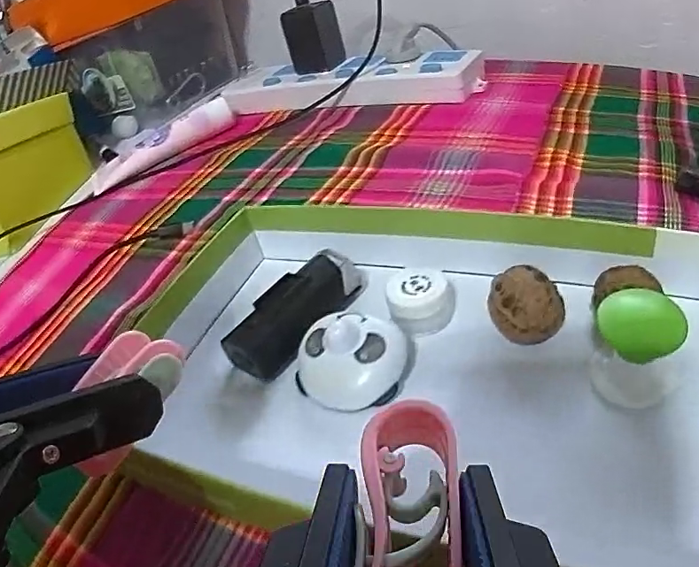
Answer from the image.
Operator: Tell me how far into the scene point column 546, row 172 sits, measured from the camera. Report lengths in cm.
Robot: 31.1cm
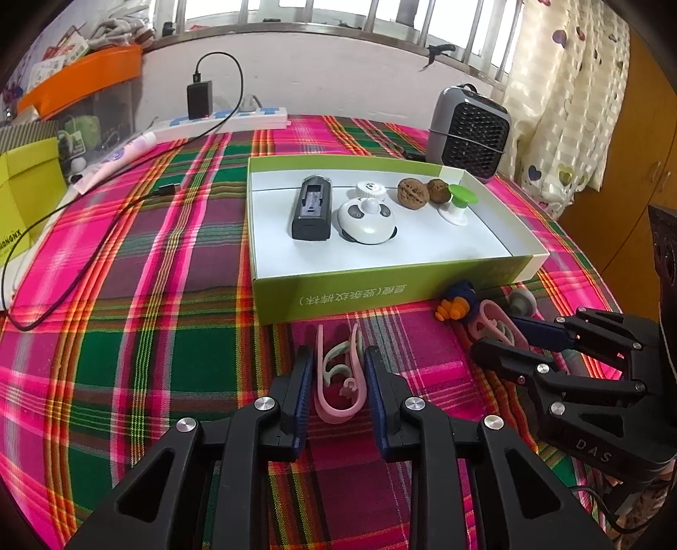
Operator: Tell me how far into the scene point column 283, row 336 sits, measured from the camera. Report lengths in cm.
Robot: 13.5cm
